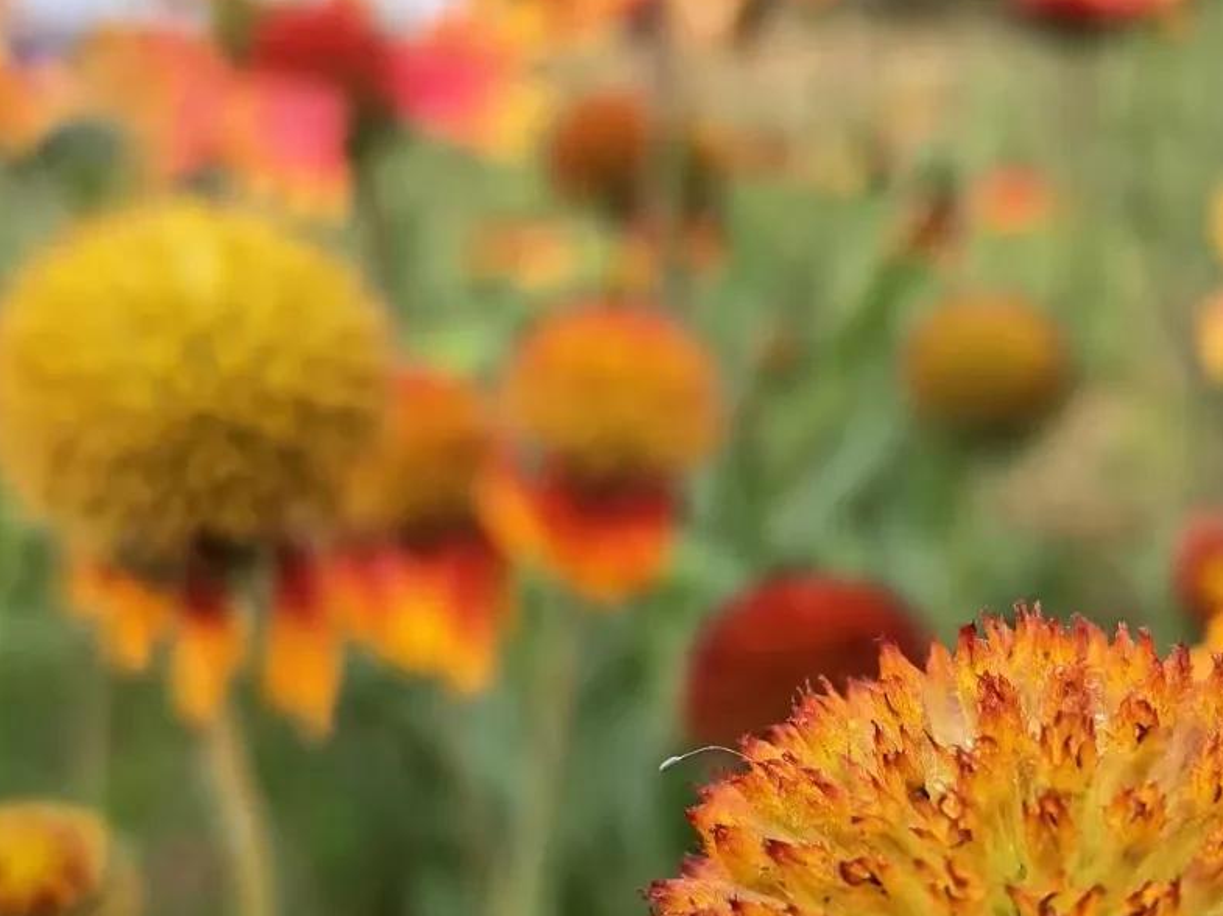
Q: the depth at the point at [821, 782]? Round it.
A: 13 centimetres.
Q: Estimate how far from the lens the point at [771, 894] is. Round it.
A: 13 centimetres.
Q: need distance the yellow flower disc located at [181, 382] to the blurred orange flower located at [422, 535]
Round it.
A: 6 centimetres.
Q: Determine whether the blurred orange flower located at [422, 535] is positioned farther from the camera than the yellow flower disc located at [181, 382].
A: Yes.
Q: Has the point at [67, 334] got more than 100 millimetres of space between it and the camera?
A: Yes.
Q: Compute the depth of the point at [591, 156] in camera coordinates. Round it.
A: 35 centimetres.
